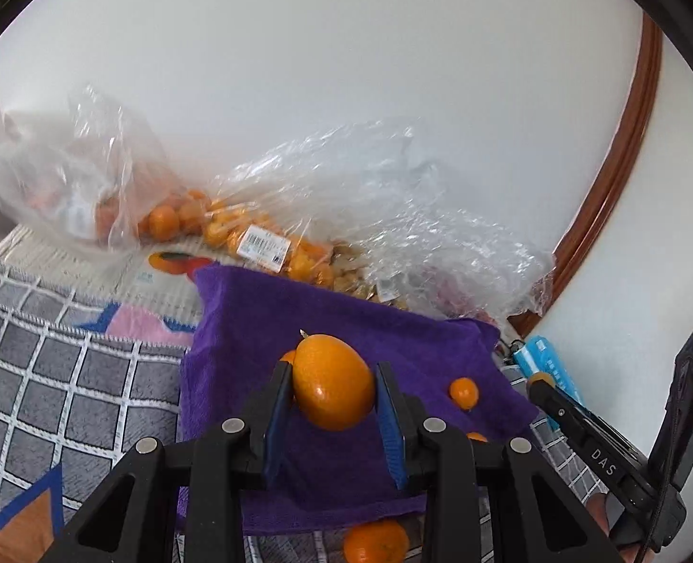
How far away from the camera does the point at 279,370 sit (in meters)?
0.104

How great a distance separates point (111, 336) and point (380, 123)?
0.322m

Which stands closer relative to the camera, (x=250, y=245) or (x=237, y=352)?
(x=237, y=352)

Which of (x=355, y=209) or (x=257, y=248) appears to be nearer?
(x=257, y=248)

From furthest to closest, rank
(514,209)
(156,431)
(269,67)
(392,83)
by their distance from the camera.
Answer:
(514,209) > (392,83) > (269,67) > (156,431)

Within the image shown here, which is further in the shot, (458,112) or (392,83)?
(458,112)

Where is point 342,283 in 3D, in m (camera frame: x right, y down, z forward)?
(-0.005, 0.003, 0.343)

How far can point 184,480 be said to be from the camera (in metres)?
0.058

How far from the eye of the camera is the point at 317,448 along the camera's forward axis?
0.180 meters

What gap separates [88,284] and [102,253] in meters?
0.047

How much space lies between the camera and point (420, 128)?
37.7 cm

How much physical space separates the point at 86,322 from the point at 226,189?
21.3 centimetres

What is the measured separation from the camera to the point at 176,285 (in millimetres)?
240

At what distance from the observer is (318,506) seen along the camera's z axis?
142mm

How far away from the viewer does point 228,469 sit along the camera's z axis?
56 millimetres

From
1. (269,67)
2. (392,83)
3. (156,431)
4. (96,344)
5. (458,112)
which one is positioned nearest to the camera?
(156,431)

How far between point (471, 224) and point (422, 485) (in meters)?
0.317

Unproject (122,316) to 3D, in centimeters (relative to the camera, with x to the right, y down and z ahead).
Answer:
(-17.8, 2.6, 18.2)

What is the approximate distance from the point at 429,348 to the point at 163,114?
1.505ft

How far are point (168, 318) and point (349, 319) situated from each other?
0.569 feet

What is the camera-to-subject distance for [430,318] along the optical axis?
34.6 cm

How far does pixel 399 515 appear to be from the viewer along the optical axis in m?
0.137

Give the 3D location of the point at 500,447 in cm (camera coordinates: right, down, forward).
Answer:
(4.7, 4.9, 6.9)
